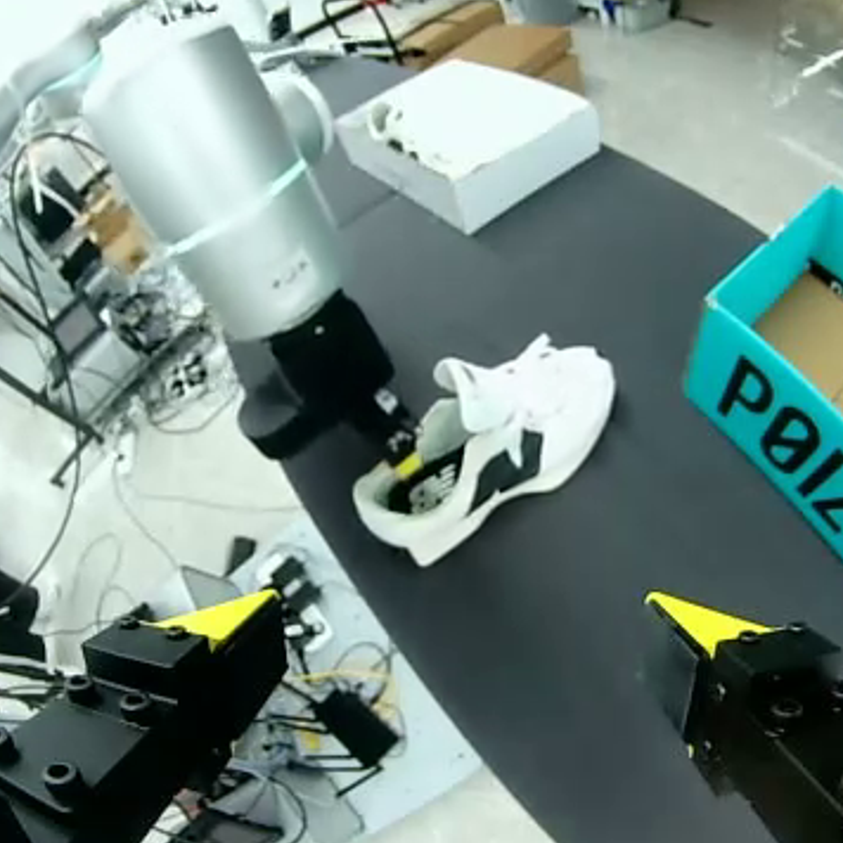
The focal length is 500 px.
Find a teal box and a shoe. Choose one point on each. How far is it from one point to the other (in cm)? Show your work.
Teal box: at (801, 448), depth ≈ 37.9 cm
Shoe: at (517, 425), depth ≈ 45.3 cm
Offset in the image plane ≈ 25.6 cm
Depth offset = 45.3 - 37.9 = 7.4 cm
Distance = √(offset in the image plane² + depth offset²) = √(25.6² + 7.4²) = 26.6 cm
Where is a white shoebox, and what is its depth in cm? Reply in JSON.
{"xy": [479, 138], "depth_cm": 65.9}
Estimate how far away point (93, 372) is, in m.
1.650
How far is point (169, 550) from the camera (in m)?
1.482
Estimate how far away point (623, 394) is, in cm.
53.7
